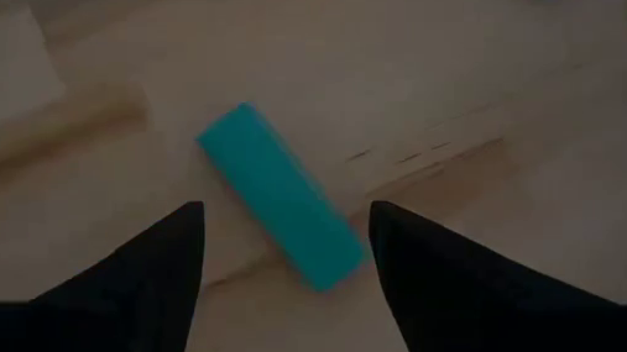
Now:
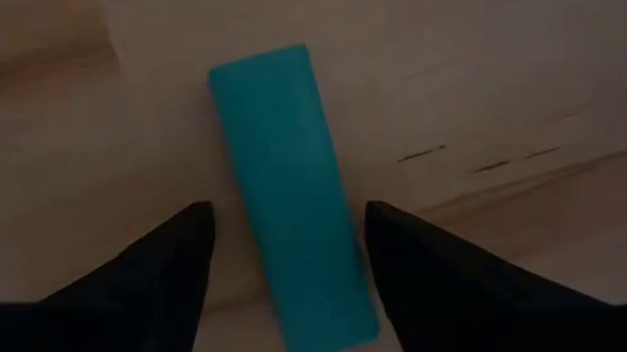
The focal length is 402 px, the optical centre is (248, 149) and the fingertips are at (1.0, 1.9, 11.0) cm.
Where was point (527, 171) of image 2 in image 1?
[436, 158]
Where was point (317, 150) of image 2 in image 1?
[283, 170]
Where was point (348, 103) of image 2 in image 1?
[300, 128]
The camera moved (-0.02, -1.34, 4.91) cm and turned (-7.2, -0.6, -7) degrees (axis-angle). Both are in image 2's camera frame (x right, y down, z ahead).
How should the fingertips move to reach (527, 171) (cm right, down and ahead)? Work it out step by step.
Same point in image 1: (436, 158)
Lens distortion: small
Corrected for the turn = (436, 158) rotated by (7.2, 0.6, 7) degrees = (442, 131)
Shift in x = 442 − 527 = -85 px
Pixels from centre = 442 − 248 = 194 px
Depth = (focal length × move right − pixels from centre × move ahead) ÷ shift = (402 × (-0.02) − 194 × 4.91) ÷ (-85) = (-8.04 − 952.54) ÷ (-85) = -960.58 ÷ (-85) = 11.3 cm
Right of the camera = (x − centre x) × depth ÷ focal length = (527 − 248) × 11.3 ÷ 402 = 7.8 cm
Down from the camera = (y − centre y) × depth ÷ focal length = (171 − 149) × 11.3 ÷ 402 = 0.6 cm
From the fingertips = (right, down, depth) − fingertips = (7.8, 0.6, 11.3) − (1.0, 1.9, 11.0) = (6.8, -1.3, 0.3) cm
Would the fingertips close on that exact spot? no
